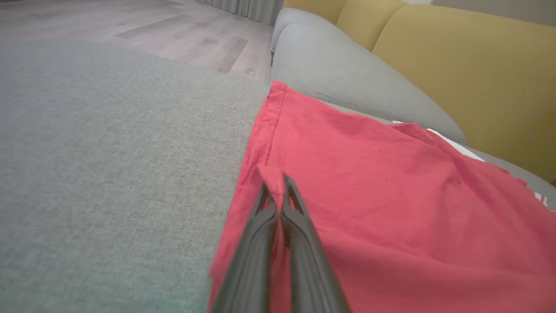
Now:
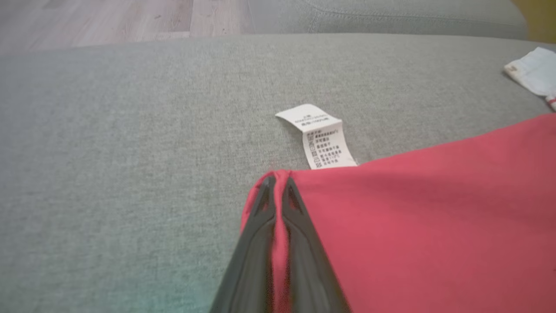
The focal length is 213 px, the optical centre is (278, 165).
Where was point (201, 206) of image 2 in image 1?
[205, 122]
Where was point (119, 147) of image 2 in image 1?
[171, 91]
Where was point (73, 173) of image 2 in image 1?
[142, 91]
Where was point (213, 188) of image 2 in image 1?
[214, 118]
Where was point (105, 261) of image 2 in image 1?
[148, 122]
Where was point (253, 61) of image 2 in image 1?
[259, 87]
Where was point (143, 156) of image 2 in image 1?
[183, 98]
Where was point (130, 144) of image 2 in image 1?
[177, 92]
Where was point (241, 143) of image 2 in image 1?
[236, 110]
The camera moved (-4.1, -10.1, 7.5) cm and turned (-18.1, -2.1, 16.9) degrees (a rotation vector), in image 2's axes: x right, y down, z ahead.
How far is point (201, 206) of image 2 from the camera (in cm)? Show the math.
Match in image 1: (205, 122)
Lens distortion: small
With the camera's turn undone = (205, 122) rotated by (18.1, 2.1, -16.9) degrees = (186, 72)
Parallax in y = 72 - 206 = -134 px
Pixels from centre = 72 - 165 = -93 px
Depth = (focal length × move down - pixels from centre × move ahead) / parallax = (213 × (-10.1) - (-93) × 7.5) / (-134) = (-2151.3 - (-697.5)) / (-134) = -1453.8 / (-134) = 10.8 cm
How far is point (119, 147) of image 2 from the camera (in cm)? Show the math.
Match in image 1: (171, 91)
Lens distortion: small
With the camera's turn undone = (171, 91) rotated by (18.1, 2.1, -16.9) degrees = (136, 48)
Parallax in y = 48 - 147 = -99 px
Pixels from centre = 48 - 165 = -117 px
Depth = (focal length × move down - pixels from centre × move ahead) / parallax = (213 × (-10.1) - (-117) × 7.5) / (-99) = (-2151.3 - (-877.5)) / (-99) = -1273.8 / (-99) = 12.9 cm
